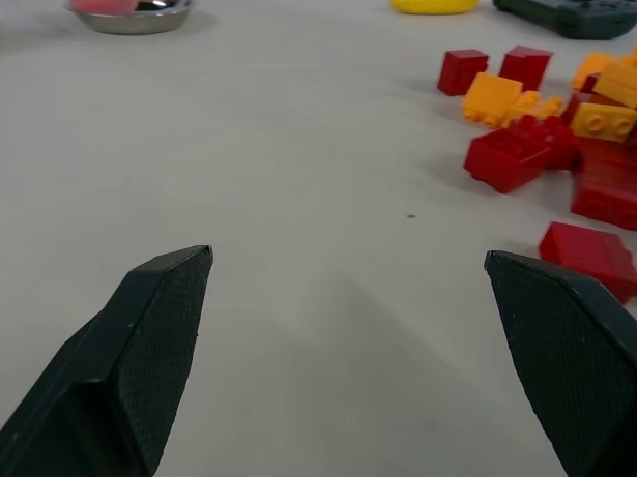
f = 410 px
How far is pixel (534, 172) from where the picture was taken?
approx. 23.2 cm
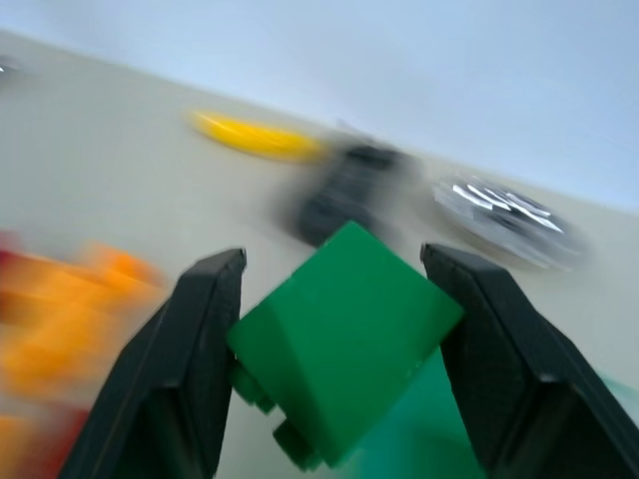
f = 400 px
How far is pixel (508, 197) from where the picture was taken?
approx. 48.5 cm
